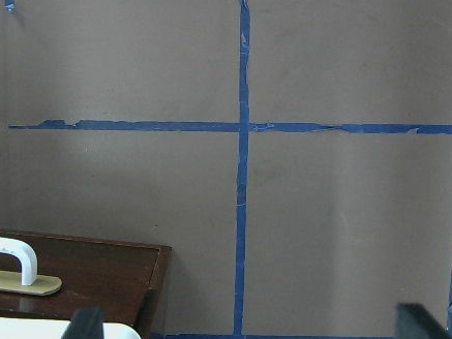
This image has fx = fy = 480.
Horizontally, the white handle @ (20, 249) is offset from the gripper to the left.
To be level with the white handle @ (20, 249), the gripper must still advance 191 mm.
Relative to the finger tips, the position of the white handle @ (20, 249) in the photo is higher.
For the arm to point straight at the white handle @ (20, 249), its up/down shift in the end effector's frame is 42 mm down.
